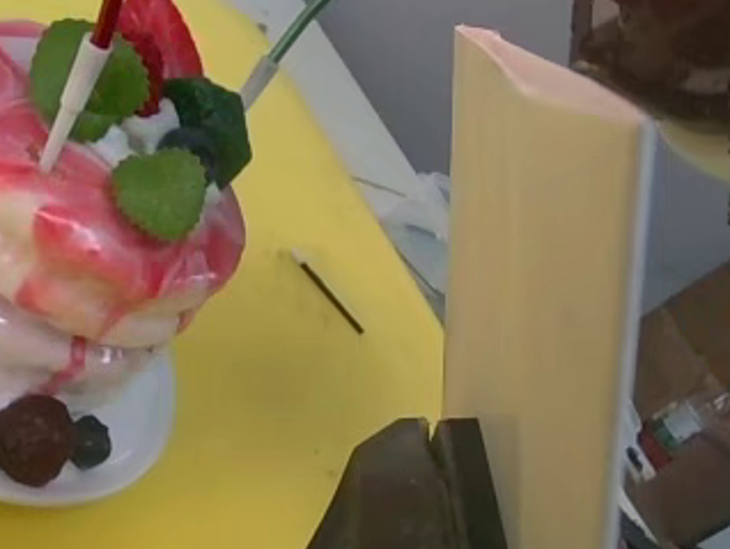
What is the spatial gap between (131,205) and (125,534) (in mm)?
90

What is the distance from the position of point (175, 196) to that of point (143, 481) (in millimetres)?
92

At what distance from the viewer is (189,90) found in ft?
0.70

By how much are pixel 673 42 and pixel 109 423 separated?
0.517 feet

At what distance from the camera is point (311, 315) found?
0.40 metres

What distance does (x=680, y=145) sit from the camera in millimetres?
207

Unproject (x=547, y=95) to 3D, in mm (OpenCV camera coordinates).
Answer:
(12, -12, 62)

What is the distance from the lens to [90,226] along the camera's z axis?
185 mm

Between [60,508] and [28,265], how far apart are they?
0.217 feet

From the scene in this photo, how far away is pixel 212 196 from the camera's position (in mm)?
218

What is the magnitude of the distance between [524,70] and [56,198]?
13.2 centimetres

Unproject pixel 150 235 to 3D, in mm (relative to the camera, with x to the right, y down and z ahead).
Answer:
(-45, -8, 194)

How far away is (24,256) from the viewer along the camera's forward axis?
185mm

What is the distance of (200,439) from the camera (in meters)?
0.28

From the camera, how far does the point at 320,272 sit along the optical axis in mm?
435

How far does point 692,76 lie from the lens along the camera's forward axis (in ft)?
0.62

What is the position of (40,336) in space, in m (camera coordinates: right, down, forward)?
(-0.070, 0.014, 0.197)
